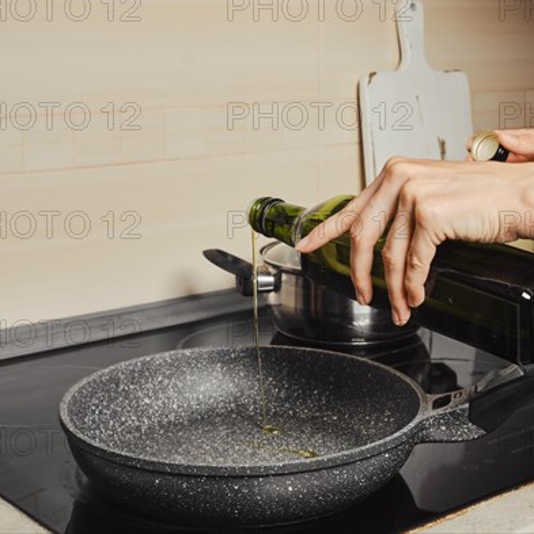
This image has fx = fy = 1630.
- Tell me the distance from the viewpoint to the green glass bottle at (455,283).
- Around 117 cm.
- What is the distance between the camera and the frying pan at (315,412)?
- Around 128 cm.
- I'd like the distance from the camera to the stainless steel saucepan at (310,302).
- Around 142 cm.
